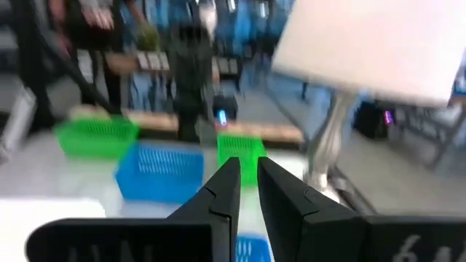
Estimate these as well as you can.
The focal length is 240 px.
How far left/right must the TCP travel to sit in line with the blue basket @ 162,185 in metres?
Left: 0.134m.
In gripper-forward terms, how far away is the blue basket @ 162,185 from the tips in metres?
0.262m.
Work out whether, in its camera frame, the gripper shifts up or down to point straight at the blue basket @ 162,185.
Down.
